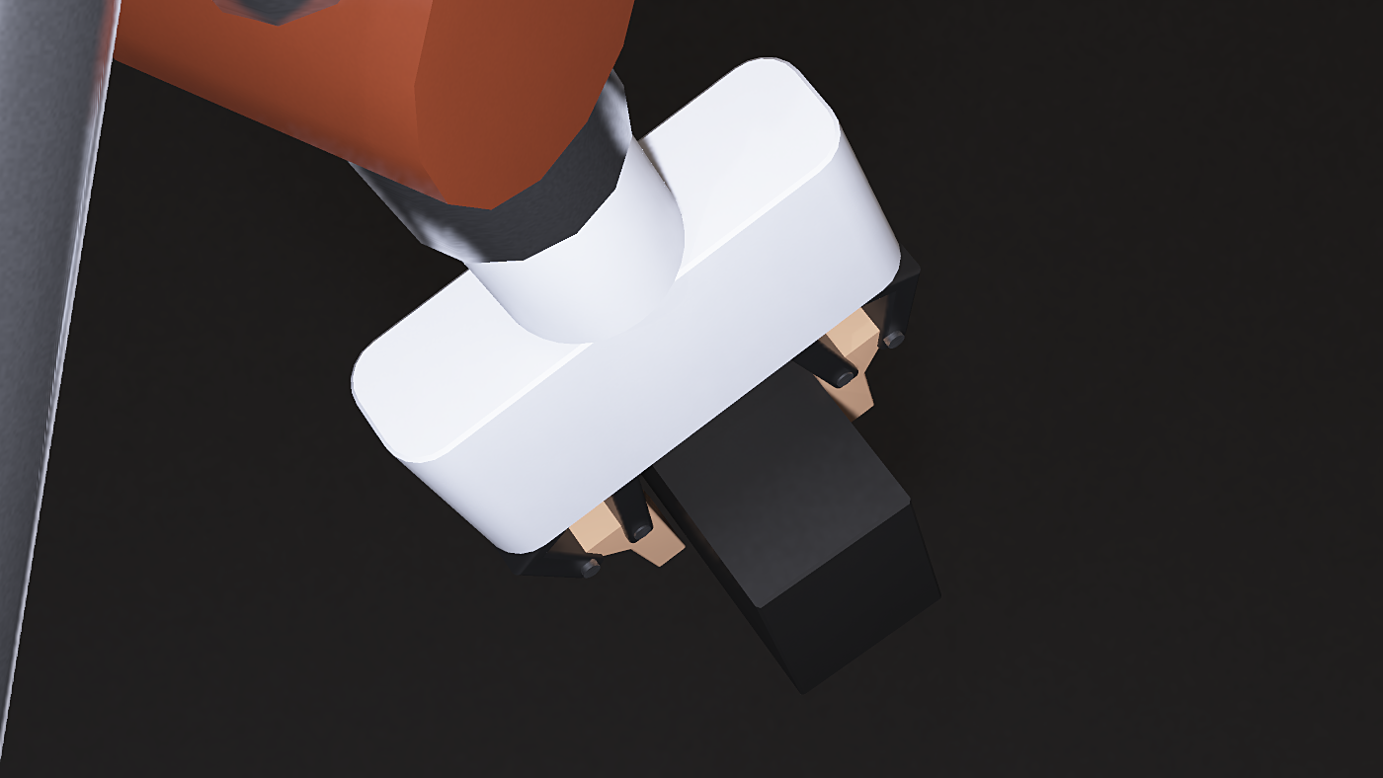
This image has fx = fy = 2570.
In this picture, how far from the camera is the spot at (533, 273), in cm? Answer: It's roughly 48.2 cm from the lens.
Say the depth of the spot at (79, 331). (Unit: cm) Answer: 121.8 cm.
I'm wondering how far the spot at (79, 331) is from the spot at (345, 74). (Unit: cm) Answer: About 86.7 cm, straight-line.
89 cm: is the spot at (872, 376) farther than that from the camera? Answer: yes
